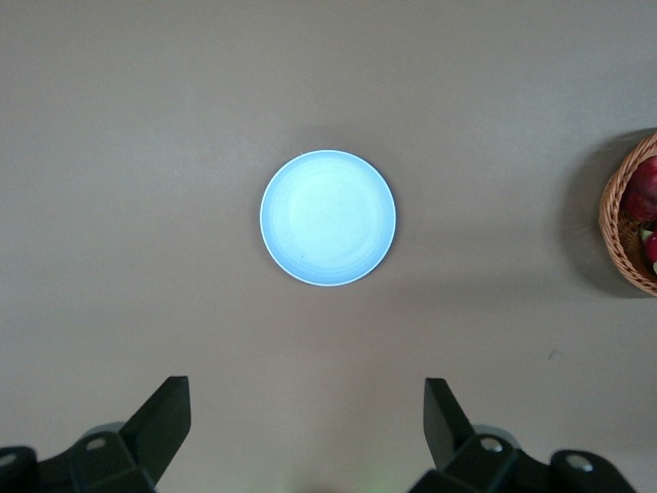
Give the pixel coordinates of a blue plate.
(330,218)
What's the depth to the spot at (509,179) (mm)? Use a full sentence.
In this image, the depth of the spot at (509,179) is roughly 585 mm.
